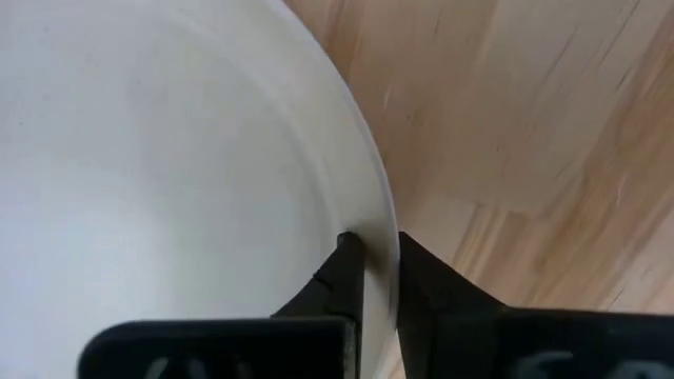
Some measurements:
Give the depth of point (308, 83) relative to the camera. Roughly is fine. Approx. 100 mm.
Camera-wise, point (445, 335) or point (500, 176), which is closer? Point (445, 335).
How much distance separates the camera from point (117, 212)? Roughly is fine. Approx. 119 mm.
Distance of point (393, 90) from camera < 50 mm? No.
